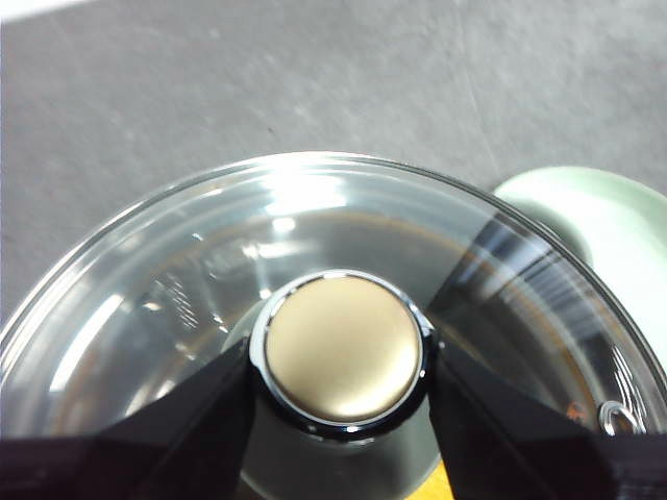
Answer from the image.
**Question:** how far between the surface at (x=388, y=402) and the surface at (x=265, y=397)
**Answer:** 2.8 cm.

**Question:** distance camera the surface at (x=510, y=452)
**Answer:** 7.7 cm.

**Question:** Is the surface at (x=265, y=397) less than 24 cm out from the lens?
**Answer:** Yep.

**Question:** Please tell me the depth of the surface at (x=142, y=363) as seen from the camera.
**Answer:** 20.1 cm.

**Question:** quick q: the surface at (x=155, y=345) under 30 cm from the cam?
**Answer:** Yep.

